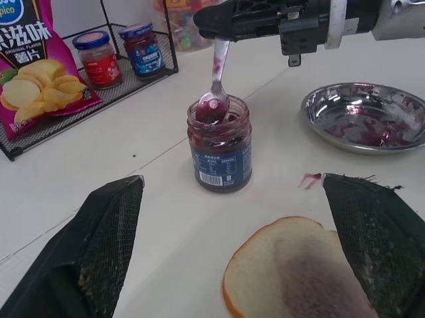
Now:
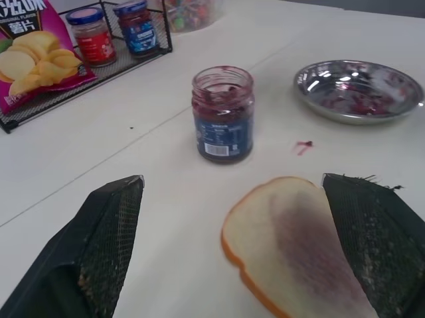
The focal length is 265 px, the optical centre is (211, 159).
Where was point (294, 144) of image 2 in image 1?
[301, 176]
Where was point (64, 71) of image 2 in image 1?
[69, 97]
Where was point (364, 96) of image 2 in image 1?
[377, 121]
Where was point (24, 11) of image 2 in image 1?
[30, 41]
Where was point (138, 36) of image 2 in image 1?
[143, 58]
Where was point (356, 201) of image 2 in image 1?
on the gripper
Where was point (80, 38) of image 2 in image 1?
[85, 61]
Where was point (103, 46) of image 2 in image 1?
[109, 68]
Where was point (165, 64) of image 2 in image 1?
[171, 86]
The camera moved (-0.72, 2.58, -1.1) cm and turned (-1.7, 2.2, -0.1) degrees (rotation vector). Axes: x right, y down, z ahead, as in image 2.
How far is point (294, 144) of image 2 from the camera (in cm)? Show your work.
Same point in image 1: (301, 176)
Lens distortion: small
With the camera's turn undone = (301, 176) rotated by (1.7, -2.2, 0.1) degrees = (290, 168)
Parallax in y = 168 - 144 = 24 px
Pixels from centre = 168 - 159 = 9 px
Depth = (focal length × move down - pixels from centre × move ahead) / parallax = (265 × 2.58 - 9 × (-1.1)) / 24 = (683.7 - (-9.9)) / 24 = 693.6 / 24 = 28.9 cm
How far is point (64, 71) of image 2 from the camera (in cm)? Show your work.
Same point in image 1: (69, 97)
Lens distortion: small
With the camera's turn undone = (69, 97) rotated by (1.7, -2.2, 0.1) degrees = (55, 87)
Parallax in y = 87 - 71 = 16 px
Pixels from centre = 87 - 159 = -72 px
Depth = (focal length × move down - pixels from centre × move ahead) / parallax = (265 × 2.58 - (-72) × (-1.1)) / 16 = (683.7 - 79.2) / 16 = 604.5 / 16 = 37.8 cm
